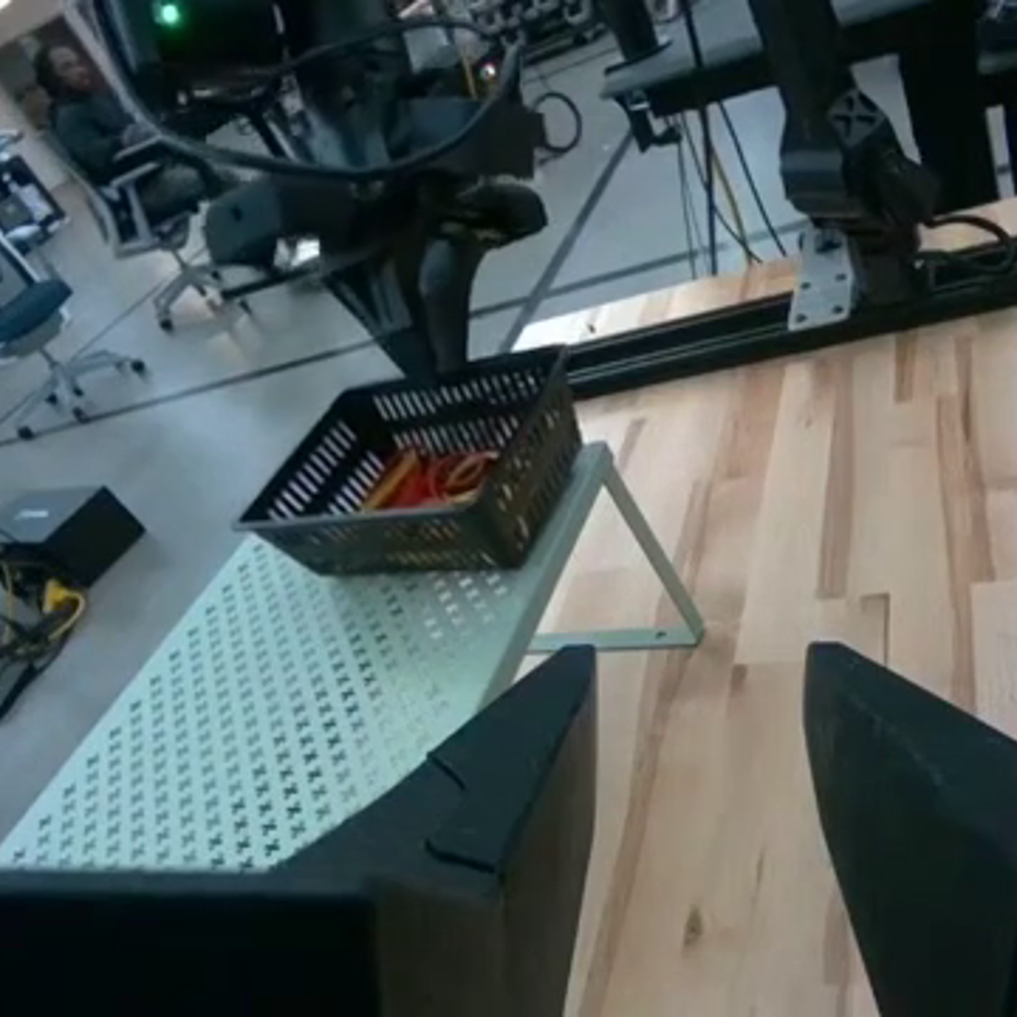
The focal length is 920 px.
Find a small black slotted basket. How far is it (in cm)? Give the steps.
Location: (495, 408)
Opposite edges: (237, 520), (579, 447)
Apparent size = sqrt((579 - 237)^2 + (520 - 447)^2) = 350 px
Physical size ≈ 17.2 cm
Depth = focal length * physical size / apparent size = 920 * 17.2 / 350 = 45.2 cm
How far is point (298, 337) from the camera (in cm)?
426.4
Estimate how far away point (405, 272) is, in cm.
42.7
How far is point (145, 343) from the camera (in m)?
5.12
